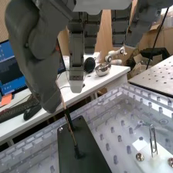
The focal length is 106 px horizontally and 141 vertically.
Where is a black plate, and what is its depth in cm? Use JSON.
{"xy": [83, 148], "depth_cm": 18.6}
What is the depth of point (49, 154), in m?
0.22
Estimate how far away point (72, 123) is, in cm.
24.2
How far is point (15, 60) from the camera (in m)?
0.85
